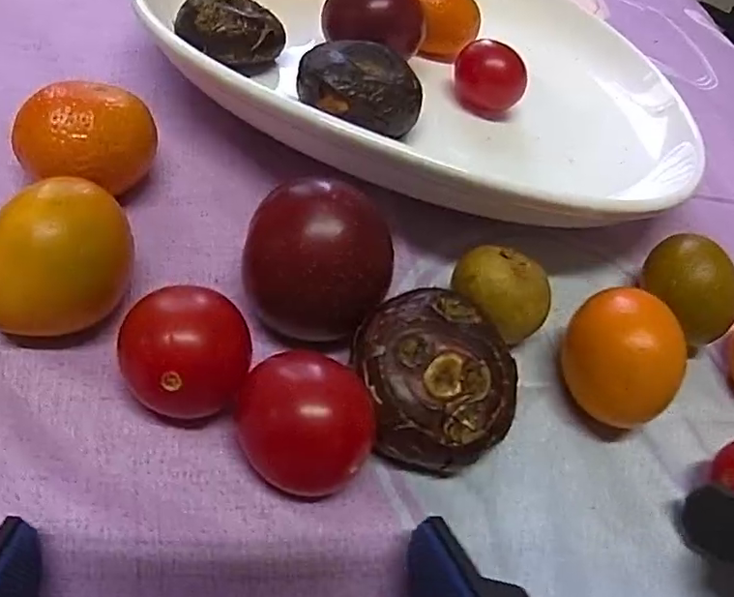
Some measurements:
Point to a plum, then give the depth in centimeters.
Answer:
(316, 258), 13.5 centimeters
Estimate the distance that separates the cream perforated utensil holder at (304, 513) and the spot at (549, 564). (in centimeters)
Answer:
Not in frame
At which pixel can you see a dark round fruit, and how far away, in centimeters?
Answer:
(435, 379), 13.1 centimeters
